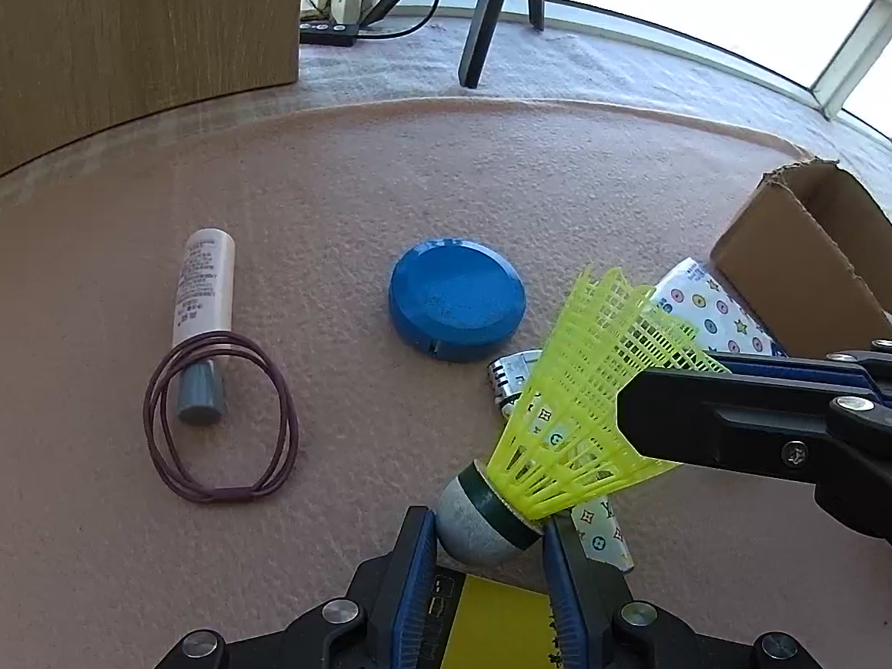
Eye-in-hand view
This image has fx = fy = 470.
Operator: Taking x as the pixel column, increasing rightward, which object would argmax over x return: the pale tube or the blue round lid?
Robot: The blue round lid
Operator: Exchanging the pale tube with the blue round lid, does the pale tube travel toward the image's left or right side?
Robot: Right
